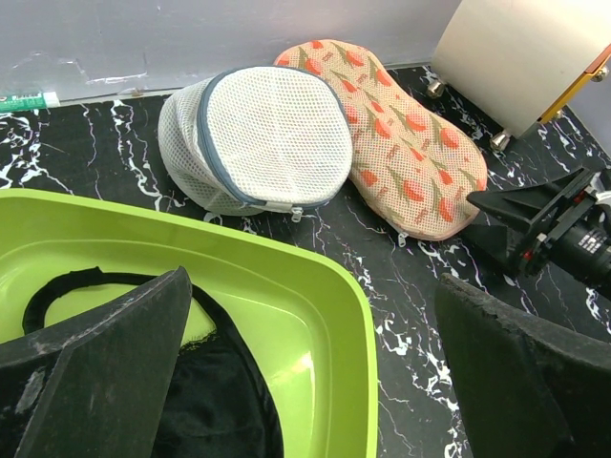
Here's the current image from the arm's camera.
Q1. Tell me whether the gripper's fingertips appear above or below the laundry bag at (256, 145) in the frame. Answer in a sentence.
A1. In the frame, the gripper's fingertips are below the laundry bag at (256, 145).

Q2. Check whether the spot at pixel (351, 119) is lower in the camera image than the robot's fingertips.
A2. No.

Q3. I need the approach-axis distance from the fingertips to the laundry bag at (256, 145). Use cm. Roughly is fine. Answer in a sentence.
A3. Ignoring sideways offset, the laundry bag at (256, 145) is ahead of the fingertips along the gripper's axis by 23 centimeters.

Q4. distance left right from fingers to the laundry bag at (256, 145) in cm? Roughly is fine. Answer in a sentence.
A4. The arm's lateral step to align the jaws with the laundry bag at (256, 145) is 5 centimeters left.

